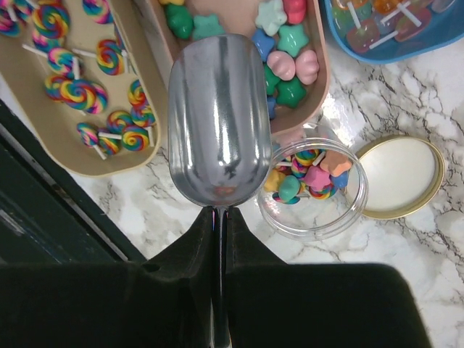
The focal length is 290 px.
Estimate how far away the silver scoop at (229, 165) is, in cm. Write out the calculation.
Real span ≈ 4.6 cm
Edges: (170, 167), (269, 165)
Span in the image = √((269 − 170)² + (167 − 165)²) = 99 px
Distance from the camera = focal length × real span ÷ span in the image = 290 × 4.6 ÷ 99 = 13.5 cm
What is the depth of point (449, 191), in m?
0.271
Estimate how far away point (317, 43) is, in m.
0.196
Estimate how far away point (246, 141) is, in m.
0.127
